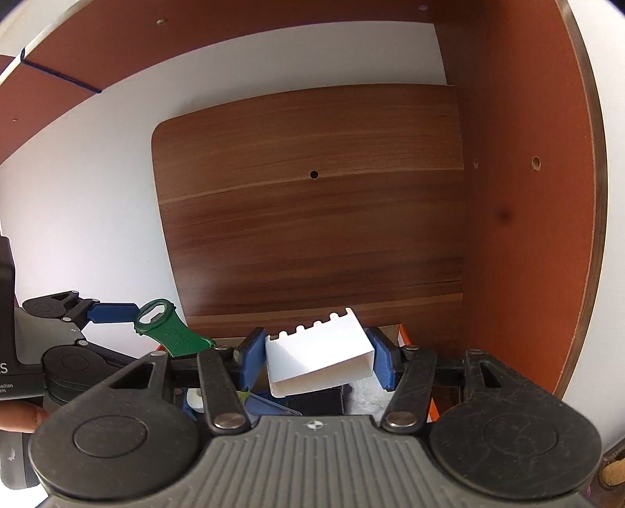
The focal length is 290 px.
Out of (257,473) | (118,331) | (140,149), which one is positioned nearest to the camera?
(257,473)

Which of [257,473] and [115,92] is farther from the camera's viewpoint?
[115,92]

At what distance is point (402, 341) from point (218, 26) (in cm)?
36.1

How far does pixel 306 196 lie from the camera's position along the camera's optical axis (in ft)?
0.86

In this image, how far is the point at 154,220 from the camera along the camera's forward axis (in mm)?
287

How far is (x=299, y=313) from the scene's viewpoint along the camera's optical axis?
0.30 m

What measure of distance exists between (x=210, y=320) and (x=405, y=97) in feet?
1.00

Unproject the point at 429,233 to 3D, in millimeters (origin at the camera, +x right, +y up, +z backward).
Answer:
(109, 30, -266)

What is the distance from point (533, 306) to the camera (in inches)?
6.20

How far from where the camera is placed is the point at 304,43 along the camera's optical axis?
0.753 feet

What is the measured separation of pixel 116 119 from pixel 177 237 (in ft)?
0.57

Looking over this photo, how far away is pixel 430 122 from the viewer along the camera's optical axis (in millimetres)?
234

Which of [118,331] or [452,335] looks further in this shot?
[118,331]

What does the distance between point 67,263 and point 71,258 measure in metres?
0.01

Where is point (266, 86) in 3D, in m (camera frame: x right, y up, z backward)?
(-0.050, 0.176, -0.245)

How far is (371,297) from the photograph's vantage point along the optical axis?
0.946 feet

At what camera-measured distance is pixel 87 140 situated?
260 mm

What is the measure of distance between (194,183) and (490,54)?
0.28 metres

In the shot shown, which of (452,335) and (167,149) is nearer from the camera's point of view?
(167,149)

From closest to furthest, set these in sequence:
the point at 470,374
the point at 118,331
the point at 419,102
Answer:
the point at 470,374 < the point at 419,102 < the point at 118,331

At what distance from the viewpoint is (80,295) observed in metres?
0.32

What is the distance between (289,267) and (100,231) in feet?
0.83

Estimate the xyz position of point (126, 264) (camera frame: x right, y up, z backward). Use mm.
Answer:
(-235, 0, -303)
